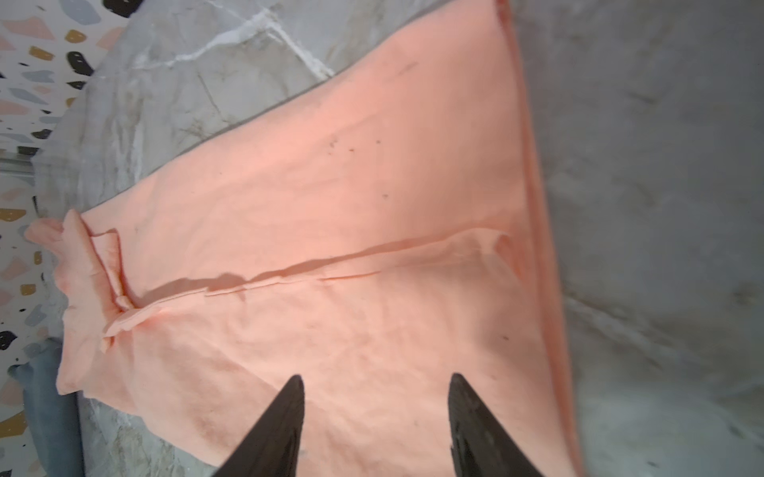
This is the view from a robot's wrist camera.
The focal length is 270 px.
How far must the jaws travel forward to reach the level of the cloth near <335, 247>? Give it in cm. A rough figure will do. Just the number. 7
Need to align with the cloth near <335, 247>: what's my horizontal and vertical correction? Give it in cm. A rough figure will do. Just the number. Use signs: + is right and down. (-2, -2)
